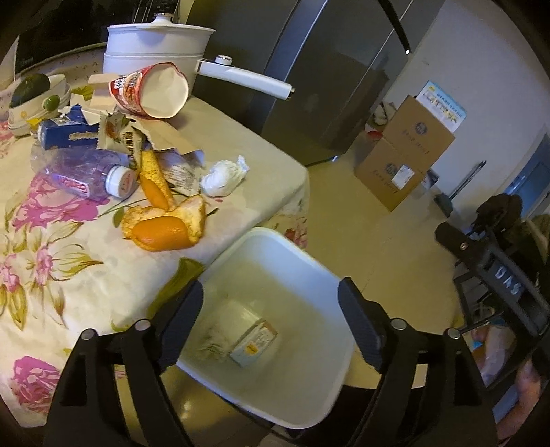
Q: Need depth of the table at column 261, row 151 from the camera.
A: ~34.4 centimeters
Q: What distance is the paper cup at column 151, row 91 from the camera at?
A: ~21.9 centimeters
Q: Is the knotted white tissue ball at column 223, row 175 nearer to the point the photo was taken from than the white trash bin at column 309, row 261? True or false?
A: true
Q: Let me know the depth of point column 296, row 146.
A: ~69.9 centimeters
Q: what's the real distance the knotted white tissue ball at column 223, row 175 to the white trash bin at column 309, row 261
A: ~17.3 centimeters
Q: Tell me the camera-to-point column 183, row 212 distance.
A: ~17.9 centimeters
